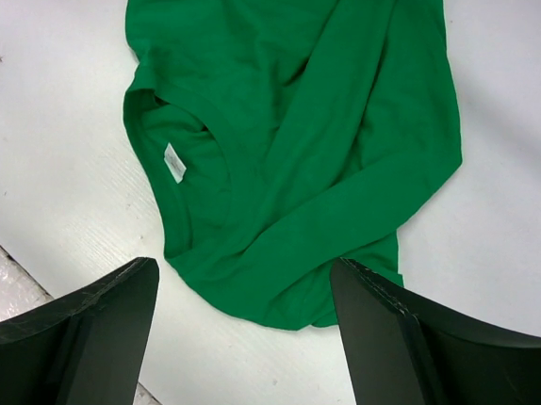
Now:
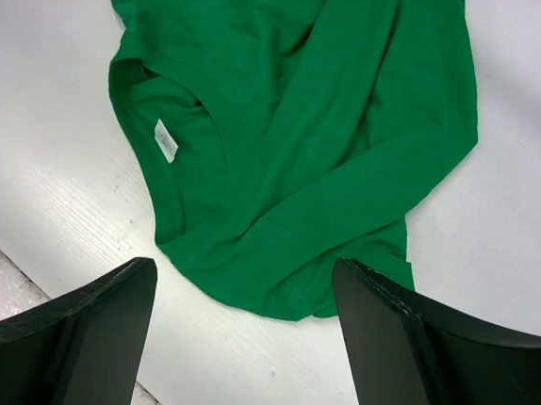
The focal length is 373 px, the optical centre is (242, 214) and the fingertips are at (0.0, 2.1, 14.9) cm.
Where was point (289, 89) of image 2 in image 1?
[288, 115]
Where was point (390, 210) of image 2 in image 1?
[382, 225]
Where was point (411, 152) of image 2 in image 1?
[400, 172]
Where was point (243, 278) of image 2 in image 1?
[246, 290]
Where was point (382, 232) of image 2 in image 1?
[374, 246]
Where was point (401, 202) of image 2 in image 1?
[392, 217]
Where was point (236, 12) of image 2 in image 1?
[238, 47]
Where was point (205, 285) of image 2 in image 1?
[210, 297]
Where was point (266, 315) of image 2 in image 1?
[267, 325]
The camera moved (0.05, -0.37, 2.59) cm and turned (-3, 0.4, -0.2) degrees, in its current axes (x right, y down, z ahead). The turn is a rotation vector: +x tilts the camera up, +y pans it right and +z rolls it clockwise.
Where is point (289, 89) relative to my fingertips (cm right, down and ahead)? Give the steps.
Same point in image 1: (288, 115)
Lens distortion: small
Without the rotation = (288, 115) rotated by (3, -0.4, 0.2) degrees = (286, 94)
Shift in y = 94 − 89 = 5 px, too small to triangulate
Estimated depth ≈ 31.6 cm
Right of the camera = (x − centre x) × depth ÷ focal length = (289 − 242) × 31.6 ÷ 373 = 4.0 cm
Down from the camera = (y − centre y) × depth ÷ focal length = (89 − 214) × 31.6 ÷ 373 = -10.6 cm
Offset = (right, down, depth) − fingertips = (4.0, -10.6, 31.6) − (0.0, 2.1, 14.9) = (4.0, -12.7, 16.7) cm
Between the fingers? no
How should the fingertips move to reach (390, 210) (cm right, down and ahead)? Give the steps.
Same point in image 1: (382, 225)
Lens distortion: small
Without the rotation = (382, 225) rotated by (3, -0.4, 0.2) degrees = (379, 206)
Shift in x = 379 − 390 = -11 px
Pixels from centre = 379 − 242 = 137 px
Depth = (focal length × move right − pixels from centre × move ahead) ÷ shift = (373 × 0.05 − 137 × 2.59) ÷ (-11) = (18.65 − 354.83) ÷ (-11) = -336.18 ÷ (-11) = 30.6 cm
Right of the camera = (x − centre x) × depth ÷ focal length = (390 − 242) × 30.6 ÷ 373 = 12.1 cm
Down from the camera = (y − centre y) × depth ÷ focal length = (210 − 214) × 30.6 ÷ 373 = -0.3 cm
Offset = (right, down, depth) − fingertips = (12.1, -0.3, 30.6) − (0.0, 2.1, 14.9) = (12.1, -2.4, 15.7) cm
Between the fingers? no
